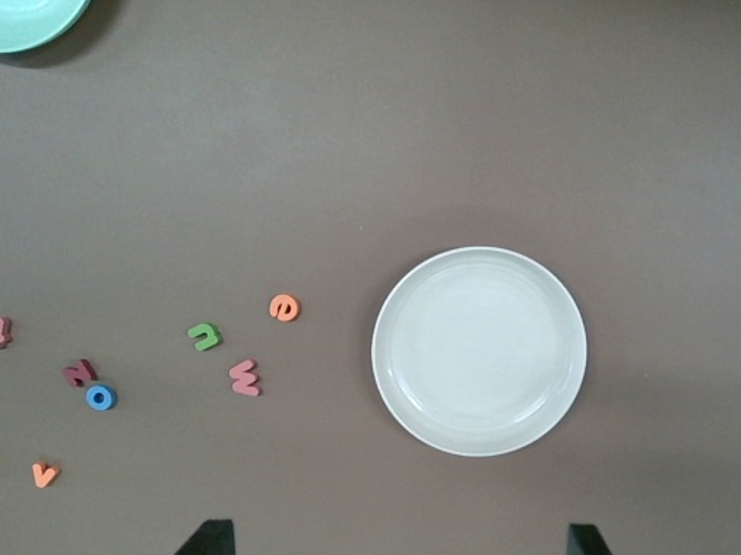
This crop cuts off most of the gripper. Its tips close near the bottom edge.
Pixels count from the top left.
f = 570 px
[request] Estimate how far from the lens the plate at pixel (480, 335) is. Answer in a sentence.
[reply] It's about 53.9 cm away.
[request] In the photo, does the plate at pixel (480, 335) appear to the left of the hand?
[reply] No
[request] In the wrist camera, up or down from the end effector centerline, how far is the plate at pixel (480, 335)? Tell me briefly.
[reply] 1.2 cm up.
